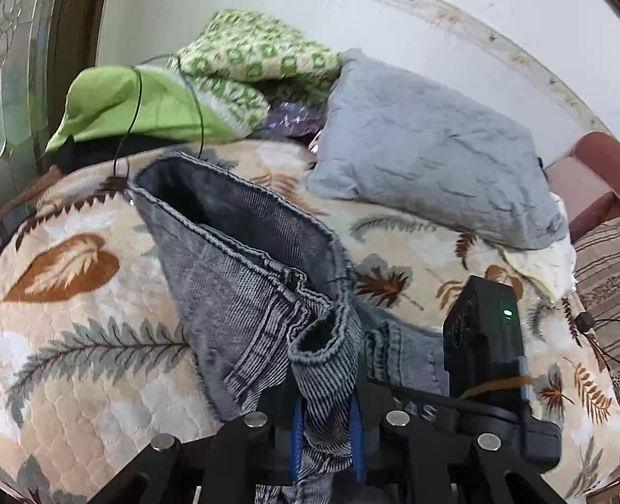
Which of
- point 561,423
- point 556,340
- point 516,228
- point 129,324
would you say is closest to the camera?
point 129,324

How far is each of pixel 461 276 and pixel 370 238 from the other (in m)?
0.193

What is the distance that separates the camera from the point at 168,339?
0.869 ft

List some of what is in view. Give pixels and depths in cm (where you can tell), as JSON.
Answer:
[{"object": "washed grey-blue denim pants", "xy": [245, 271]}, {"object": "leaf-printed quilted bedspread", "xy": [76, 338], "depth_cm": 22.8}]

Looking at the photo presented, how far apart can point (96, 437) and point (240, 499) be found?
233mm

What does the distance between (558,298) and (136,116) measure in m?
0.969

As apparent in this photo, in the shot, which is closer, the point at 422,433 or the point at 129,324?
the point at 422,433

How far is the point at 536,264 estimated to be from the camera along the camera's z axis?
1.922 feet

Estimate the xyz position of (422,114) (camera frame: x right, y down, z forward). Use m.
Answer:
(0.250, -0.321, 0.606)

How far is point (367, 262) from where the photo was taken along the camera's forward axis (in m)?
0.463

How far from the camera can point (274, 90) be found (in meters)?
0.721

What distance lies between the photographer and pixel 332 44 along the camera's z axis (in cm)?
80.3

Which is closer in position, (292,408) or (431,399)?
(292,408)

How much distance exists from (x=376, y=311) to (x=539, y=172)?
2.303ft

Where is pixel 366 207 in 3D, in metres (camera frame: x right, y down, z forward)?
(0.114, -0.093, 0.605)

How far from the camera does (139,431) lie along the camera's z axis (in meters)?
0.191

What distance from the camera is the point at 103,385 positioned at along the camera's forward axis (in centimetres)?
20.7

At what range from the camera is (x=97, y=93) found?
0.391 m
